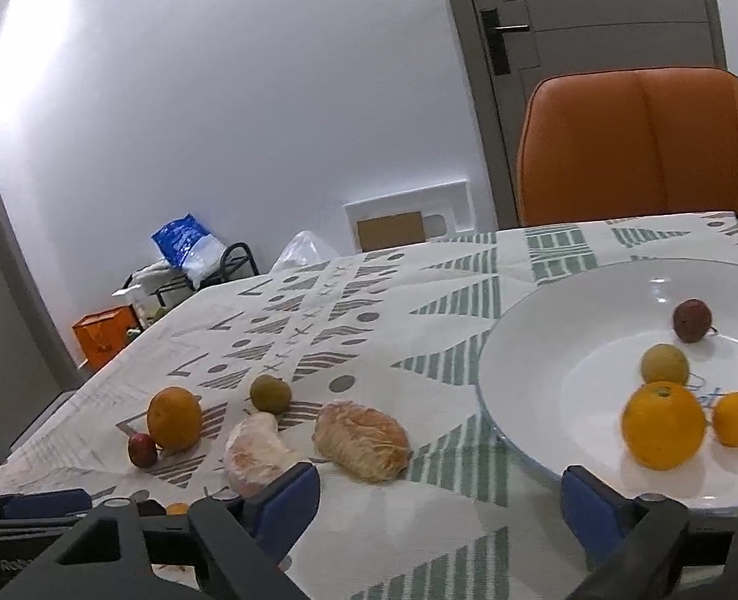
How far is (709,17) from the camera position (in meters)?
1.16

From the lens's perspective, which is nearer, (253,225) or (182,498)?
(182,498)

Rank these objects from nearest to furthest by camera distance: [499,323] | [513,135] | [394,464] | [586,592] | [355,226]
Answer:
[586,592] → [394,464] → [499,323] → [513,135] → [355,226]

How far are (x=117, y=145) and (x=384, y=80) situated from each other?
128.4 centimetres

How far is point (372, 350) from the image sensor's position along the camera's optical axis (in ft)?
1.14

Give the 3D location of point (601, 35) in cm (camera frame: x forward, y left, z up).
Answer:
(132.9, -71.2, 88.8)

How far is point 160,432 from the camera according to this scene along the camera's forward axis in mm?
308

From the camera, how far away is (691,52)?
1242 millimetres

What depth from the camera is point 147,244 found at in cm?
221.0

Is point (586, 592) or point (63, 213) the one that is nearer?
point (586, 592)

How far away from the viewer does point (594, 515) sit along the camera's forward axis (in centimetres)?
9.1

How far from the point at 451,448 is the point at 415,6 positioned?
1635 millimetres

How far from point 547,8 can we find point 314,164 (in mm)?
1001

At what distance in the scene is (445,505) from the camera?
210 mm

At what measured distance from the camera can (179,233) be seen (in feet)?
6.41

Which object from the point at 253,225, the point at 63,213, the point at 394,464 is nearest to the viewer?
the point at 394,464

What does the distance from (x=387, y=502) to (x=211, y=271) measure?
184.4 centimetres

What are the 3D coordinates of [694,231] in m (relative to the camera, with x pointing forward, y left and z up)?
(0.393, -0.301, 0.073)

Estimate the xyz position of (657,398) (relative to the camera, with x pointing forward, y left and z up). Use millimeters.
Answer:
(177, -118, -39)

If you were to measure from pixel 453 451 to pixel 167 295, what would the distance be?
222.4 centimetres

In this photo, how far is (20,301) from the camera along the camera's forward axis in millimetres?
2322

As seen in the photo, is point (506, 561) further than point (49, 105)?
No

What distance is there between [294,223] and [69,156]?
4.369 ft
